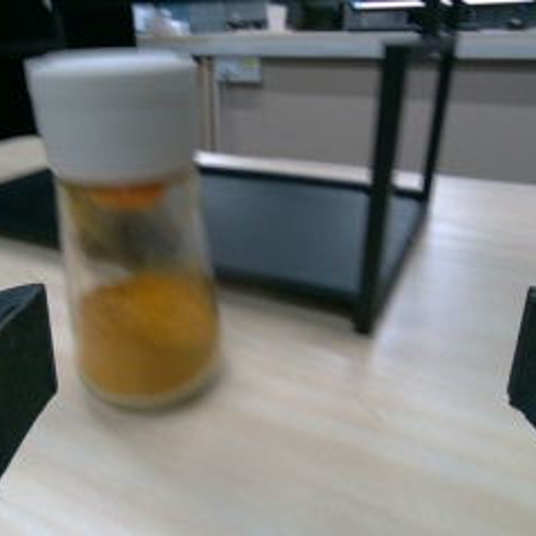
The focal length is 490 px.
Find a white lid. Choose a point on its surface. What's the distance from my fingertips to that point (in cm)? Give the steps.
Where the fingertips would meet: pixel (272, 297), depth ≈ 11.2 cm
White lid: pixel (115, 94), depth ≈ 13.5 cm
Forward = object depth − fingertip depth = 13.5 − 11.2 = 2.3 cm
Right of the fingertips ≈ -4.2 cm
Down from the fingertips ≈ -5.5 cm
Straight-line distance = √(forward² + right² + down²) = √(2.3² + (-4.2)² + (-5.5)²) = 7.3 cm
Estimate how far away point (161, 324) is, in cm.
17.3
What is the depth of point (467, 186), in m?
0.463
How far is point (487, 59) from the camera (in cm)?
129.4
